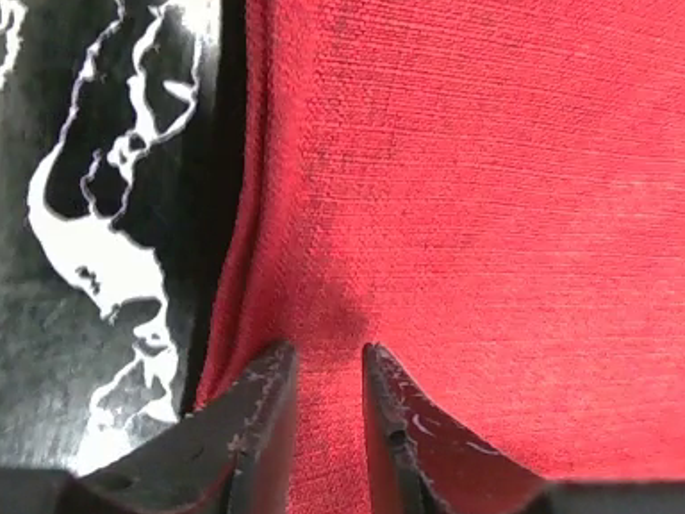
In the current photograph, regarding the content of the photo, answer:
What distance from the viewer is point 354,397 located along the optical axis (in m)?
0.16

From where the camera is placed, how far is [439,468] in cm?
8.2

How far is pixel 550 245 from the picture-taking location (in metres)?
0.17

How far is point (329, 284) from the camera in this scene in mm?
146

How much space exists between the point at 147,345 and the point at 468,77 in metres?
0.08

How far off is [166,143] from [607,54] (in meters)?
0.10

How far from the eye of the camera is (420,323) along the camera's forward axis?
0.16 meters

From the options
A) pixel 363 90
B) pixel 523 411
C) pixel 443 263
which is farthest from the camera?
pixel 523 411

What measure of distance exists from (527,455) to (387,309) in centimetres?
7.8

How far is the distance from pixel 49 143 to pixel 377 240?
6.6 centimetres

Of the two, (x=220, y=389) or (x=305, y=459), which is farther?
(x=305, y=459)

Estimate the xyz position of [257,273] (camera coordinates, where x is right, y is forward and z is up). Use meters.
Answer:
(-0.016, 0.135, -0.003)

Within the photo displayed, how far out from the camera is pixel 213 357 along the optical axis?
141 millimetres

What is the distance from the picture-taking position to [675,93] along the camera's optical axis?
164 millimetres

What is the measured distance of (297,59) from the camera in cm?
12.1

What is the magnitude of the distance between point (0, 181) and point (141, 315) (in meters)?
0.04

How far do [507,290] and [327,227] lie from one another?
2.15 inches

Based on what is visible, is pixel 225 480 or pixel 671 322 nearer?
pixel 225 480

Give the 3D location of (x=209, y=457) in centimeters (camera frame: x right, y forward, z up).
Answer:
(-1.6, 8.4, -2.4)

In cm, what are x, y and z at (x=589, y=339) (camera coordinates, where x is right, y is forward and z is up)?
(6.7, 19.0, -2.3)

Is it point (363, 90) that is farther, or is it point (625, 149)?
point (625, 149)

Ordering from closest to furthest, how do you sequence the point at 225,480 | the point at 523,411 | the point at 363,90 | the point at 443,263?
the point at 225,480 → the point at 363,90 → the point at 443,263 → the point at 523,411

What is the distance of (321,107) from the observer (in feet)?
0.42
